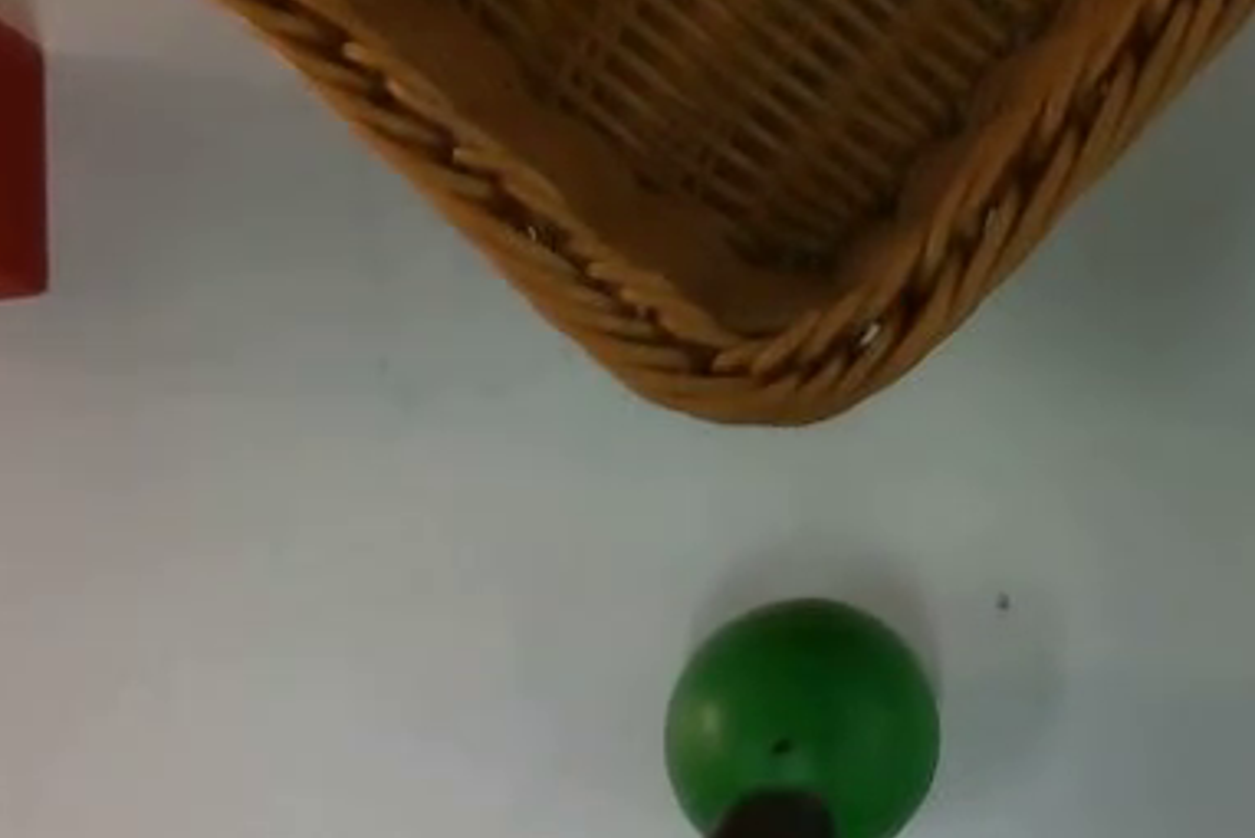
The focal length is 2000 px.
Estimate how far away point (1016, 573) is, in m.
0.34
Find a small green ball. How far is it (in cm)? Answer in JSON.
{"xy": [803, 727], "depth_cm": 30.2}
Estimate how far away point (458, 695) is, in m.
0.35
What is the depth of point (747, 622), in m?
0.32
